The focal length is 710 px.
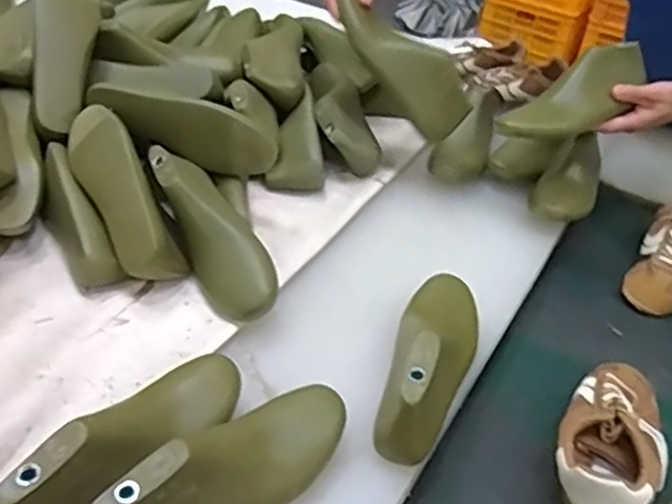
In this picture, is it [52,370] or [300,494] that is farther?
[52,370]

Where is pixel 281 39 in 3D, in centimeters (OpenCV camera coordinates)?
(-8.0, -31.4, 104.9)

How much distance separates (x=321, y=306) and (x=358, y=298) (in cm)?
4.2

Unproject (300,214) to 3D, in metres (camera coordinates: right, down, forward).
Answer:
(-0.046, -0.048, 0.908)

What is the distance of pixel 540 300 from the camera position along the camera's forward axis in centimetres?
89.6

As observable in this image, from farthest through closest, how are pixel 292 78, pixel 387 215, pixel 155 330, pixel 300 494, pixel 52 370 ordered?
pixel 292 78 → pixel 387 215 → pixel 155 330 → pixel 52 370 → pixel 300 494

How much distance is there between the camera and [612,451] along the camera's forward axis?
0.663m

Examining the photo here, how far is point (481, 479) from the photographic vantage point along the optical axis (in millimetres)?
669

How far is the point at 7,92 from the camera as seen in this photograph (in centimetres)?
87.6

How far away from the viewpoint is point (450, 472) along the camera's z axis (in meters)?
0.669

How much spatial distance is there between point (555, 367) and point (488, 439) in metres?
0.144

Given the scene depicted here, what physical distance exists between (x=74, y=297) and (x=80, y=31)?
0.353m

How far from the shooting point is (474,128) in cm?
103.1

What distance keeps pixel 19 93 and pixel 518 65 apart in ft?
2.610

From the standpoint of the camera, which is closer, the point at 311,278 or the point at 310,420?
the point at 310,420

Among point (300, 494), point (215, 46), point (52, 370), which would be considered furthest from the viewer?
point (215, 46)

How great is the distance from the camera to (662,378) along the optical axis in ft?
2.636

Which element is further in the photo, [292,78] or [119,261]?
[292,78]

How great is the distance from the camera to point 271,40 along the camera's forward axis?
1.030 metres

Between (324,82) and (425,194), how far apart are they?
0.263m

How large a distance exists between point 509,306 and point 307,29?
1.932 ft

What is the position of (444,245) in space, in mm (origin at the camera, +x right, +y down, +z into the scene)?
(130, -8, 854)

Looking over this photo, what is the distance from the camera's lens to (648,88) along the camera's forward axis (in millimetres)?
914
